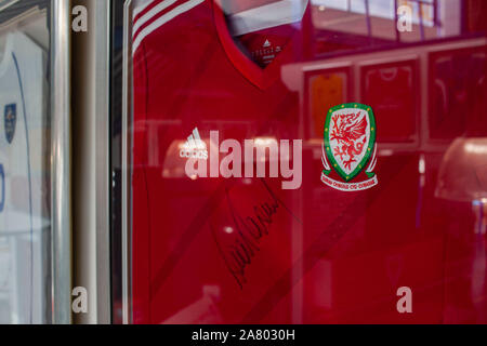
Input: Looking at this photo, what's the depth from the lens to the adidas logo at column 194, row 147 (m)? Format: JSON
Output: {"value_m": 0.816}
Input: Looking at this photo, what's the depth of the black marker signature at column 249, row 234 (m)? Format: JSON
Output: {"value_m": 0.785}
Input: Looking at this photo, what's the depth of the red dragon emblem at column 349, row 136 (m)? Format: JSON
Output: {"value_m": 0.724}
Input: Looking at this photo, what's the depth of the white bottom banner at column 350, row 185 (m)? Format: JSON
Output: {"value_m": 0.727}
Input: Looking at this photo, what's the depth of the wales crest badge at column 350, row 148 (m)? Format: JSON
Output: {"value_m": 0.726}
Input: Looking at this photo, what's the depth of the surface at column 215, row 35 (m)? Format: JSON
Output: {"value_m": 0.799}
